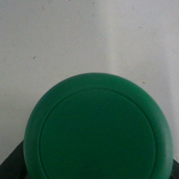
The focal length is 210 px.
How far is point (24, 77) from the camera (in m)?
0.134
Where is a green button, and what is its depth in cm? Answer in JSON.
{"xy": [99, 142], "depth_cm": 6.5}
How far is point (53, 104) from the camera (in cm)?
6.8
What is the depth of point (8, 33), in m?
0.141
